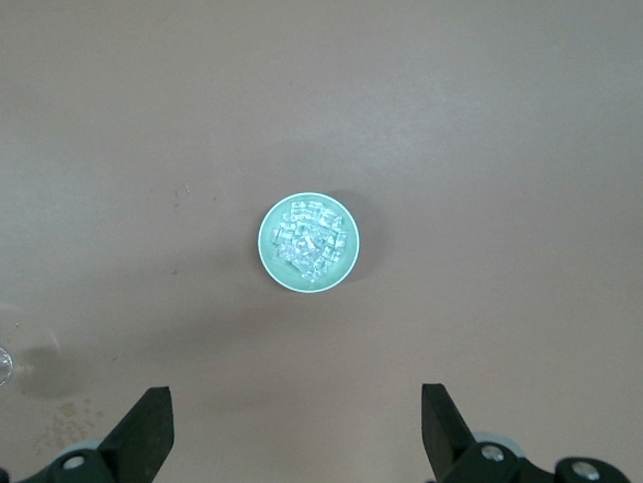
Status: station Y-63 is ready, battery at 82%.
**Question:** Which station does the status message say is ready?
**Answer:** The station that is ready is Y-63.

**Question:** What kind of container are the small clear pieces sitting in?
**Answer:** Bowl

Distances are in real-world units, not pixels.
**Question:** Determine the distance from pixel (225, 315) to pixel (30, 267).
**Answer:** 29.6 centimeters

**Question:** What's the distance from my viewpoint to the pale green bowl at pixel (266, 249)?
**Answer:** 58.2 centimeters

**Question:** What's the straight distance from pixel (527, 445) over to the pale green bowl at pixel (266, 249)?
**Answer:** 50.6 centimeters

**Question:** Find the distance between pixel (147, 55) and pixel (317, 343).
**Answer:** 47.4 centimeters

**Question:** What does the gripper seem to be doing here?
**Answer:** It seems to be reaching toward a small bowl filled with clear pieces.

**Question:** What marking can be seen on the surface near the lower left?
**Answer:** There is a patch of brownish spots on the surface.

